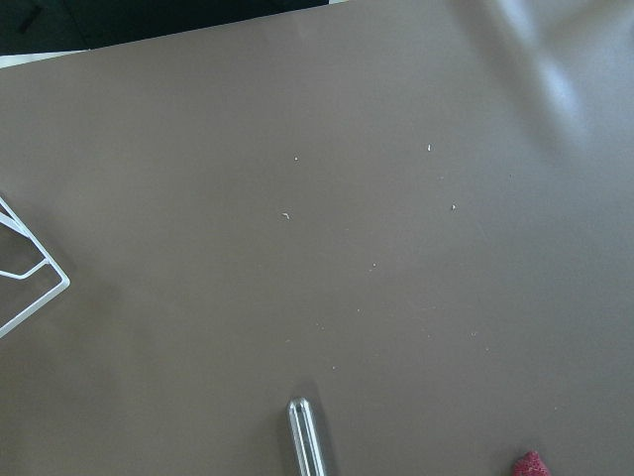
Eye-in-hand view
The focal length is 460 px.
Prompt: Compare the depth of point (101, 421) and point (487, 291); which is closer to the camera?
Response: point (101, 421)

